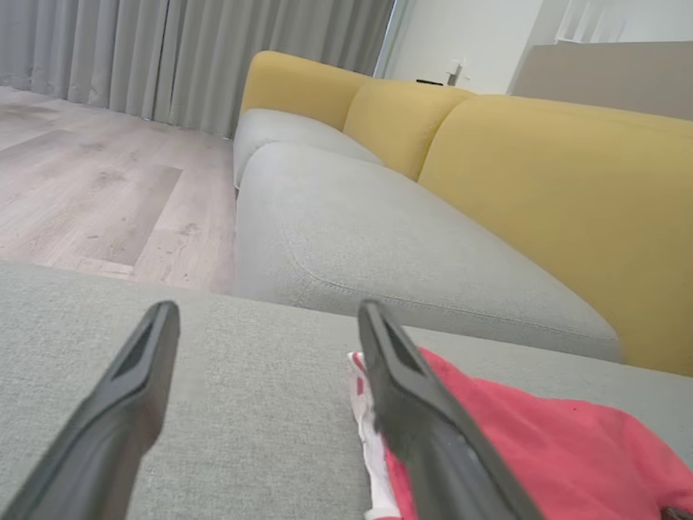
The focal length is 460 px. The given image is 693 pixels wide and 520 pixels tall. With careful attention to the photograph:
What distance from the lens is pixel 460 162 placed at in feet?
4.856

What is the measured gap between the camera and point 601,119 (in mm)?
1045

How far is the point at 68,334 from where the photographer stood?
0.882ft

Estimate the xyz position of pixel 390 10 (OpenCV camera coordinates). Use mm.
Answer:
(305, -1815, 3485)

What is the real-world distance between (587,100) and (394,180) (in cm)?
64.2

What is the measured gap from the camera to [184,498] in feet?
0.622

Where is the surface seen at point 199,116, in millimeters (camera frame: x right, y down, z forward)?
(-1114, -1100, 3403)

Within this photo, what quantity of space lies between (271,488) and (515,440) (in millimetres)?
127

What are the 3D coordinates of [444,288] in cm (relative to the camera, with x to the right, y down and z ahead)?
(13.4, 4.0, 67.7)

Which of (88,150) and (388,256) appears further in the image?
(88,150)

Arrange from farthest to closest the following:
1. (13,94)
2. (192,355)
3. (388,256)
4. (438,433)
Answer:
(13,94) → (388,256) → (192,355) → (438,433)

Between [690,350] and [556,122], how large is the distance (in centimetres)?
60.2

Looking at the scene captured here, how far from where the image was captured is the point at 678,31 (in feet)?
5.183

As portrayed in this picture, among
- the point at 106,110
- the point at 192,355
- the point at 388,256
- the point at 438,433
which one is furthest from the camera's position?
the point at 106,110

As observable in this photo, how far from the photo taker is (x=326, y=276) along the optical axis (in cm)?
61.9

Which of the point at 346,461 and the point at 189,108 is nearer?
the point at 346,461

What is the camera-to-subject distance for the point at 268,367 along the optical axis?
303 mm

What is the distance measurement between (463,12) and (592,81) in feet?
3.760

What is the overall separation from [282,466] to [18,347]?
0.565ft

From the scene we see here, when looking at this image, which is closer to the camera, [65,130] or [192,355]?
[192,355]

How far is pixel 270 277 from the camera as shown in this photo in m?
0.668

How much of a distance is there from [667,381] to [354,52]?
3442 millimetres

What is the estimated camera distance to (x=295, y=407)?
0.894 ft
